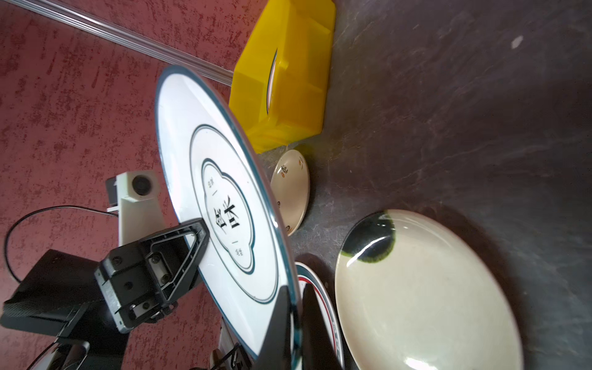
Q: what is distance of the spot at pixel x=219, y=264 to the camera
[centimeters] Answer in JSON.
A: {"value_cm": 18.3}
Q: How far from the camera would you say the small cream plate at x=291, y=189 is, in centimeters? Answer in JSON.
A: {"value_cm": 39.8}
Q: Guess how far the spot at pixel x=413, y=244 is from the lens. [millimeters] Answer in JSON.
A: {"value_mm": 185}
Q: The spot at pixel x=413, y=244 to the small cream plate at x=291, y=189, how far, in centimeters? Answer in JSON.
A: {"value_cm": 24.2}
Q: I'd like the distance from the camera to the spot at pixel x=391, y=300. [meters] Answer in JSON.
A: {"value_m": 0.196}
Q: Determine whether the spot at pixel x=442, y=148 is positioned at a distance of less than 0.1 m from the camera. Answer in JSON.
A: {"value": false}
